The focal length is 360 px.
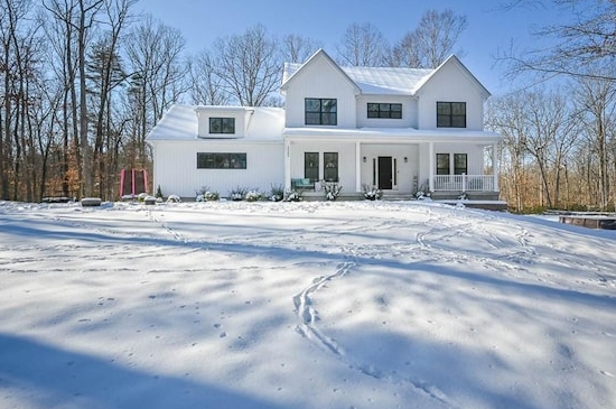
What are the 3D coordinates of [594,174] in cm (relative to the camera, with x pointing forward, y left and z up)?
(3078, -2550, 270)

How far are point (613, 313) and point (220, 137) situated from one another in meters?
16.0

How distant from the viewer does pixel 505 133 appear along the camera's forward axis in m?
31.2

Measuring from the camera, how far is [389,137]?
1588cm

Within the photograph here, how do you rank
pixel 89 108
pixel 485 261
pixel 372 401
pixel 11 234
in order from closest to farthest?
1. pixel 372 401
2. pixel 485 261
3. pixel 11 234
4. pixel 89 108

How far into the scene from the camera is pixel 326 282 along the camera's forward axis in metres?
3.65

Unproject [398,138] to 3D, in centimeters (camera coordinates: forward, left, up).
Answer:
(1595, -407, 297)

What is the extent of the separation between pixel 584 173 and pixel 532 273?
36326mm

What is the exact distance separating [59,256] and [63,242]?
32.2 inches

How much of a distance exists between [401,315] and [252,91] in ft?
90.0

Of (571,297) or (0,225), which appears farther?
(0,225)

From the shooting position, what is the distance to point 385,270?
404cm

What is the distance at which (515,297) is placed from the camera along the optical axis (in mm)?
3509

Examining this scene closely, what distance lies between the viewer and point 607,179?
89.8ft

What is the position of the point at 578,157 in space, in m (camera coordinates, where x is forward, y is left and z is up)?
(31.21, -24.40, 4.25)

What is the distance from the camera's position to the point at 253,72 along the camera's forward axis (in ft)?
92.9

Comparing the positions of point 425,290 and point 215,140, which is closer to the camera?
point 425,290

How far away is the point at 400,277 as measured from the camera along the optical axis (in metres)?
3.84

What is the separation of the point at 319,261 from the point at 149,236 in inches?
110

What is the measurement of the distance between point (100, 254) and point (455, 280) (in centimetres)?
410

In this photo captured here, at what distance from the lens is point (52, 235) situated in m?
5.48

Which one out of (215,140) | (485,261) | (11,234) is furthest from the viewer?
(215,140)

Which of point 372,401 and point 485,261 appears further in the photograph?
point 485,261
